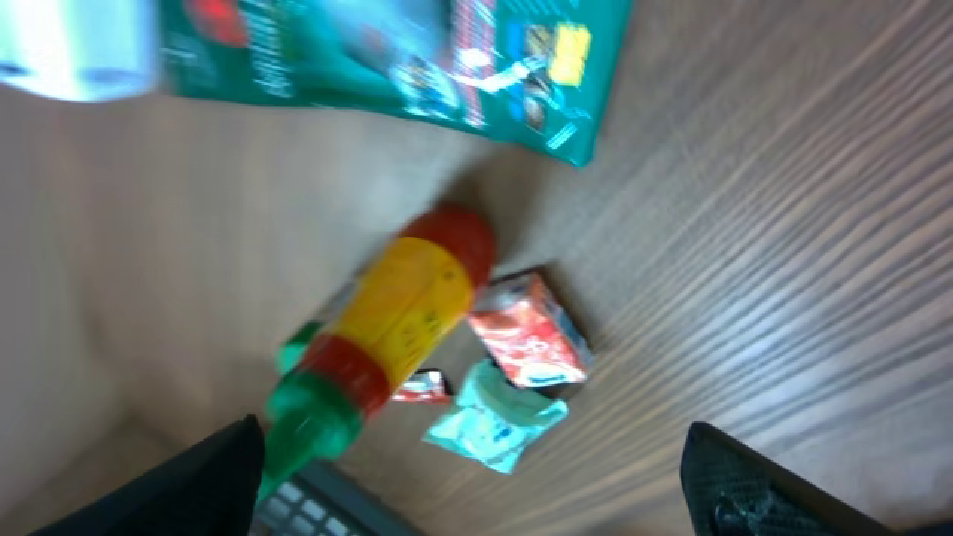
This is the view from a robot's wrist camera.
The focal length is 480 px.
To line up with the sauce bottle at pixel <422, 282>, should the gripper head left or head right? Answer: Left
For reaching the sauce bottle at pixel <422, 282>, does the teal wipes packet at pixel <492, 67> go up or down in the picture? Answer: Down
